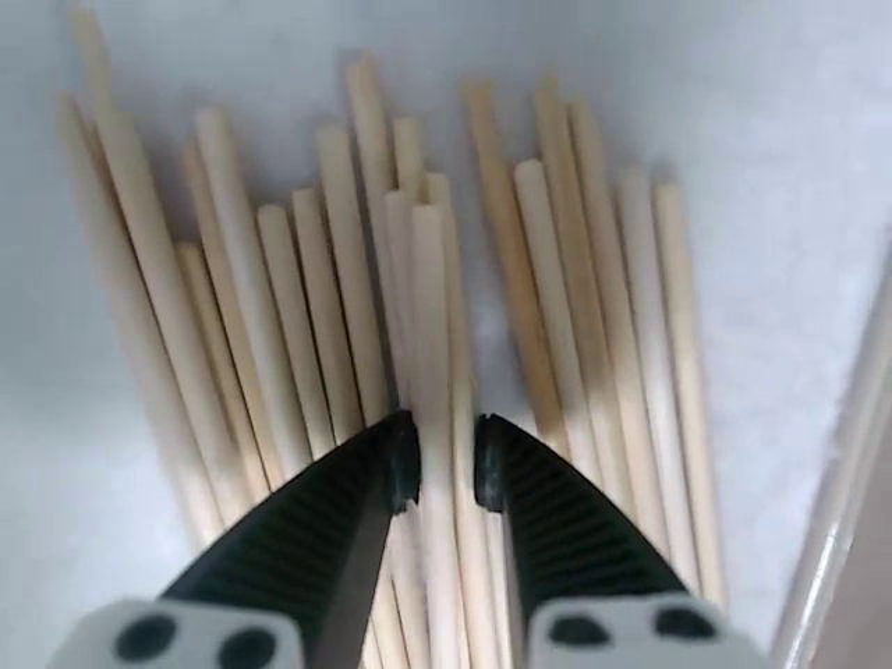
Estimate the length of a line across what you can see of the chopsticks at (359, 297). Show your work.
Real span ≈ 5.8 cm
Edges: (330, 125), (380, 418)
Apparent span = √((380 − 330)² + (418 − 125)²) = 297 px
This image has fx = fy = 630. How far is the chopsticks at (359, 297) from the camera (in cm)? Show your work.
Depth = focal length × real span / apparent span = 630 × 5.8 / 297 = 12.3 cm
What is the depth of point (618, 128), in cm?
12.3
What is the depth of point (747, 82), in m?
0.124
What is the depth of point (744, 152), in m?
0.127
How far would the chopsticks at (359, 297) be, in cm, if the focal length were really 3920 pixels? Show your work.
Depth = focal length × real span / apparent span = 3920 × 5.8 / 297 = 76.6 cm
